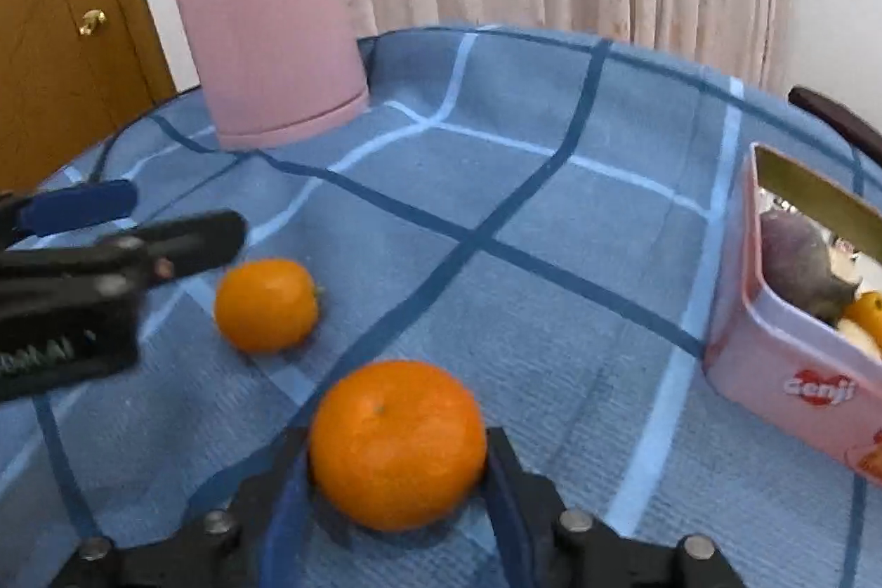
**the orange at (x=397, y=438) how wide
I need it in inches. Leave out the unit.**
1.7

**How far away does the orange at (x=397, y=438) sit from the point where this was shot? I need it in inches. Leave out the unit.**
3.8

